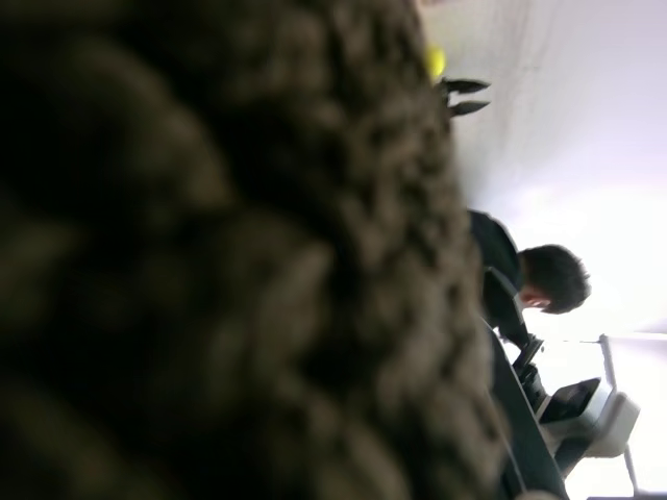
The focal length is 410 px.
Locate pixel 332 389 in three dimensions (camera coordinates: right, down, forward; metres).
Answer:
(0.000, 0.022, 0.062)

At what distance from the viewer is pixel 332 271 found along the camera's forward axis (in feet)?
0.219

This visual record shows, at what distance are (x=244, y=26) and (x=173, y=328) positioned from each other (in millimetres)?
45

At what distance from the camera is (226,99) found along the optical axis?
2.44 inches

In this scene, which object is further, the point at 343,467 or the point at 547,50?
the point at 547,50

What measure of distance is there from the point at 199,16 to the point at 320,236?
1.49 inches

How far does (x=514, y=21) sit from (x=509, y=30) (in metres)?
0.018

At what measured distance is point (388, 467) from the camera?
0.062 metres

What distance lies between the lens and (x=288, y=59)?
0.065 meters

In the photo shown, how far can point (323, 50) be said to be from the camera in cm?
6.8

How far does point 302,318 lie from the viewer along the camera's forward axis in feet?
0.203

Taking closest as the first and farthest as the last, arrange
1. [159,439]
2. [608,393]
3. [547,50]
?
1. [159,439]
2. [608,393]
3. [547,50]

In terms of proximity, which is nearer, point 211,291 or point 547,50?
point 211,291

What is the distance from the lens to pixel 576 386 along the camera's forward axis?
0.990ft

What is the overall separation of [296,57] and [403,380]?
0.183ft

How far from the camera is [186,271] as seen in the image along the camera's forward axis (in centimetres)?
5.6

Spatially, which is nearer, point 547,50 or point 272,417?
point 272,417

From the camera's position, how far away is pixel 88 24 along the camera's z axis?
0.178 ft

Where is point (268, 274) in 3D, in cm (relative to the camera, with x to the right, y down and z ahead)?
(-0.9, 0.4, 5.9)

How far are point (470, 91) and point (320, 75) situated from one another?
32.22 inches

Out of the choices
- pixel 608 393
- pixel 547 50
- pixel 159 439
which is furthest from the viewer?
pixel 547 50

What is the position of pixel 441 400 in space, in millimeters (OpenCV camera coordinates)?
(19, 26, 70)

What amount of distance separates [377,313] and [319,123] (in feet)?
0.109
